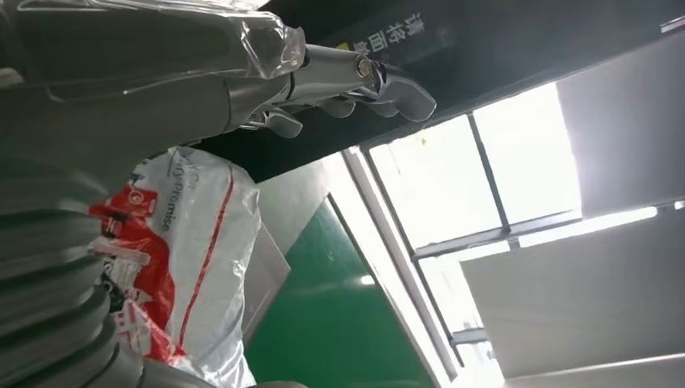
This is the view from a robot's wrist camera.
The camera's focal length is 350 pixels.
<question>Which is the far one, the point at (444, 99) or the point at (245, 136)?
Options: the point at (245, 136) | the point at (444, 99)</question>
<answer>the point at (245, 136)</answer>
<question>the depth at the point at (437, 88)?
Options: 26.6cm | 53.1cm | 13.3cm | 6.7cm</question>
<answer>26.6cm</answer>
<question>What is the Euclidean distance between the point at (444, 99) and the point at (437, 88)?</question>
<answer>1.0cm</answer>
